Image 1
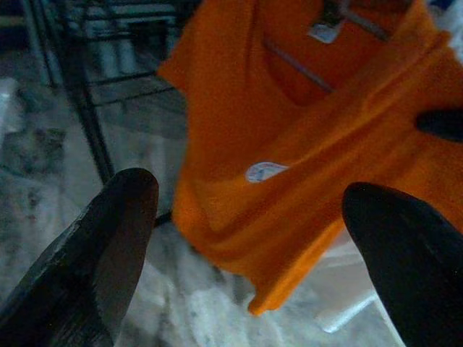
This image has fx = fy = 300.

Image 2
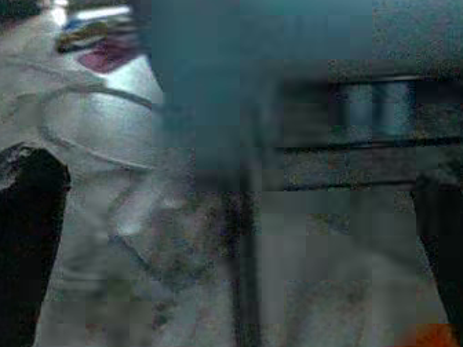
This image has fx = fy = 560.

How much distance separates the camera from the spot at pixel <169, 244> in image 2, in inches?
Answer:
The depth is 44 in.
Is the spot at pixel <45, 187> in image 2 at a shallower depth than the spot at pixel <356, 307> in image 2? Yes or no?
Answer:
yes
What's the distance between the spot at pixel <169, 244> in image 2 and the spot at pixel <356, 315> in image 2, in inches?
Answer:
They're about 15 in apart.
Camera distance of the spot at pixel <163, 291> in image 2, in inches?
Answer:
Approximately 38 in.
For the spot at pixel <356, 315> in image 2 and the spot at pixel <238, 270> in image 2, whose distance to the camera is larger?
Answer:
The farther one is the spot at pixel <356, 315> in image 2.
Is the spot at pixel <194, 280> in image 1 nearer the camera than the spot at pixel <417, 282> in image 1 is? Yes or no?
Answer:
no
